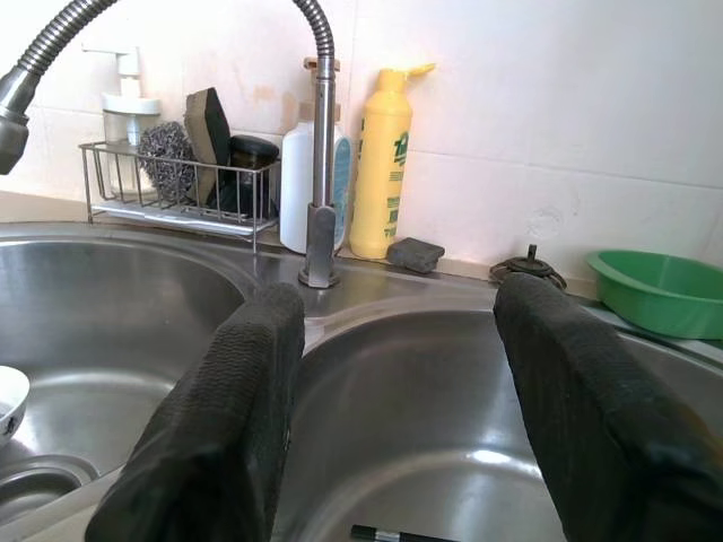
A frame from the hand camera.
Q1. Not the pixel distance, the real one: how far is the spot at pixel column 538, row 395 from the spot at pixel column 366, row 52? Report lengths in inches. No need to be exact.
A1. Approximately 18 inches.

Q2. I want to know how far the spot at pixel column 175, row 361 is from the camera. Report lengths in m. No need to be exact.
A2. Approximately 0.47 metres.

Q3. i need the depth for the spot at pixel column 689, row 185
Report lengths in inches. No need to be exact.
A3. Approximately 18 inches.

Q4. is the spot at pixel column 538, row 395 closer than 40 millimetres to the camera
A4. No.

